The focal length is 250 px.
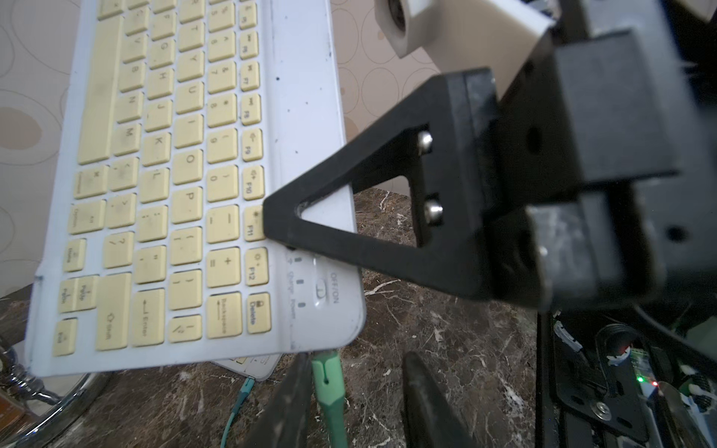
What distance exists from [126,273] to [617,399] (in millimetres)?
411

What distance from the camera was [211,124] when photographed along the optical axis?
0.378 feet

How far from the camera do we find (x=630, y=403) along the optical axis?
246mm

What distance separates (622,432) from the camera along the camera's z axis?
228 mm

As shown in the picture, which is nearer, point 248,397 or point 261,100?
point 261,100

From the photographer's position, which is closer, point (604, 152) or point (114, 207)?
point (604, 152)

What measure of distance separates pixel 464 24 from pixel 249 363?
1.113 feet

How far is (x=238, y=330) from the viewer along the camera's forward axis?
95 millimetres

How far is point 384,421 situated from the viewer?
9.75 inches

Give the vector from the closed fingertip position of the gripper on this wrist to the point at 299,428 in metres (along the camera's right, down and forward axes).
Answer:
(-0.016, 0.003, -0.025)

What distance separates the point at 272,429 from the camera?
62mm

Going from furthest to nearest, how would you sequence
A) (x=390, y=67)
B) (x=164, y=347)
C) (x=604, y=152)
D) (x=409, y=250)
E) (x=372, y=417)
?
1. (x=390, y=67)
2. (x=372, y=417)
3. (x=164, y=347)
4. (x=409, y=250)
5. (x=604, y=152)

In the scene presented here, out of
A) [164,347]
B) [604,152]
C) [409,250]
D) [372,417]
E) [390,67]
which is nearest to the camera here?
[604,152]

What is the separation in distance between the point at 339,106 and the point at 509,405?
0.314 metres

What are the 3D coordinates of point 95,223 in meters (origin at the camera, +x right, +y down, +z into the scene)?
(-0.119, 0.000, 0.115)

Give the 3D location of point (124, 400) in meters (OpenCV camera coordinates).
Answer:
(-0.247, 0.177, 0.268)

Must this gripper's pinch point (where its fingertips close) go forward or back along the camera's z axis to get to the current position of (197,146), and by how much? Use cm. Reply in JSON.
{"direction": "forward", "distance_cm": 2.0}

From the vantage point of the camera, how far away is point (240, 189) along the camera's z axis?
108mm

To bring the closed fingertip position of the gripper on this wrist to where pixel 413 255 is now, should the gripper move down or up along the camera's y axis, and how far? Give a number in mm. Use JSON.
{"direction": "up", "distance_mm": 41}

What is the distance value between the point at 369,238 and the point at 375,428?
0.243 meters

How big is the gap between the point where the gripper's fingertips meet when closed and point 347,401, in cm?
20.8

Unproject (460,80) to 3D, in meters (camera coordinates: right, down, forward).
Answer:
(0.032, -0.041, 0.076)

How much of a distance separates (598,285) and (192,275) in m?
0.125

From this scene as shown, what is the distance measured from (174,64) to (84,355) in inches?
5.18

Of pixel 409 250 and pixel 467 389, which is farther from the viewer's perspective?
pixel 467 389

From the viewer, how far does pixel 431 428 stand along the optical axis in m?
0.061

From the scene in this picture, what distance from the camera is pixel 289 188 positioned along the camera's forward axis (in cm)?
9.5
